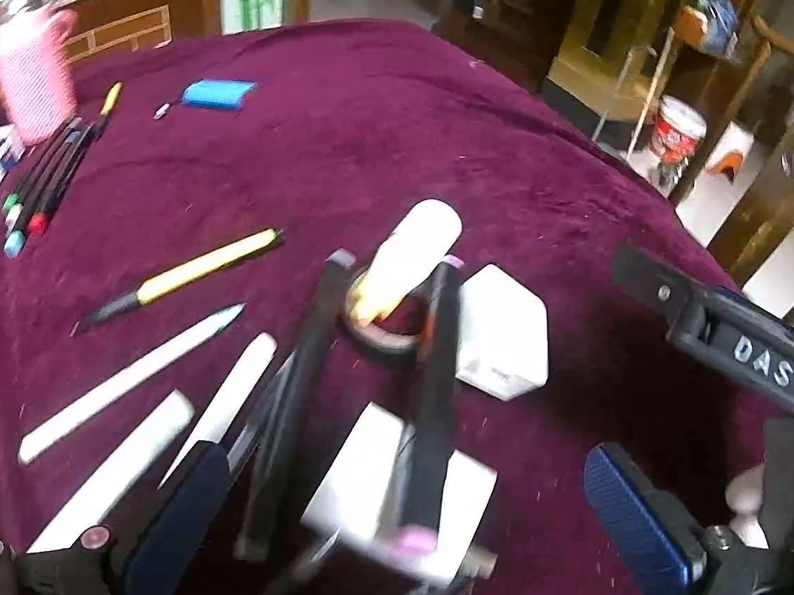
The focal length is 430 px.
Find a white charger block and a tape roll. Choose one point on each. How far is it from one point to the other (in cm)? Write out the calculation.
White charger block: pixel (508, 339), depth ≈ 18.2 cm
Tape roll: pixel (383, 339), depth ≈ 19.5 cm
Offset in the image plane ≈ 5.5 cm
Depth offset = 19.5 - 18.2 = 1.3 cm
Straight-line distance = √(offset in the image plane² + depth offset²) = √(5.5² + 1.3²) = 5.7 cm
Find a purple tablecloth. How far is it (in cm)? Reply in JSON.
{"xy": [341, 144], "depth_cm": 31.9}
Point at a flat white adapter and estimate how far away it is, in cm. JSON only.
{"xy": [364, 472], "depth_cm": 13.6}
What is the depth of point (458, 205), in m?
0.288
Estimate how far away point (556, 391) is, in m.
0.208
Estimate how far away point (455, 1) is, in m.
2.646
